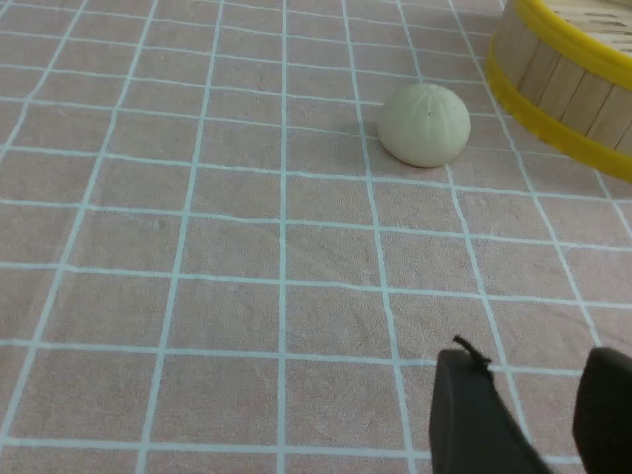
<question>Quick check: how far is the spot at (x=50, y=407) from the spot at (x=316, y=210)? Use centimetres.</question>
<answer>15.7</answer>
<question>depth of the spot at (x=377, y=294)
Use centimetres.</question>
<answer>27.4</answer>
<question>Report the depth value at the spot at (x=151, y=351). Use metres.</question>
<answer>0.233</answer>
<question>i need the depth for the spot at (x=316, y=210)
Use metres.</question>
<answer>0.310</answer>
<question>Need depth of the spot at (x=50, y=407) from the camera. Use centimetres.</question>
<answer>21.0</answer>
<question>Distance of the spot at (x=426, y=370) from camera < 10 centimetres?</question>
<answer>No.</answer>
